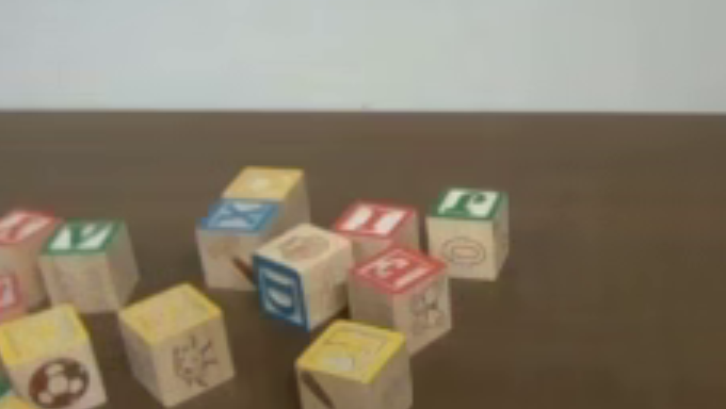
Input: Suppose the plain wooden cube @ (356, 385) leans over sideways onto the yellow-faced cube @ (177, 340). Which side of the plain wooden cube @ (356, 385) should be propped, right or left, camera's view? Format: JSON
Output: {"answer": "left"}
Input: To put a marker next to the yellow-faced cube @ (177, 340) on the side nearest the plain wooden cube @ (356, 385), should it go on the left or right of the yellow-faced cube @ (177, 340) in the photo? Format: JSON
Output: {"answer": "right"}
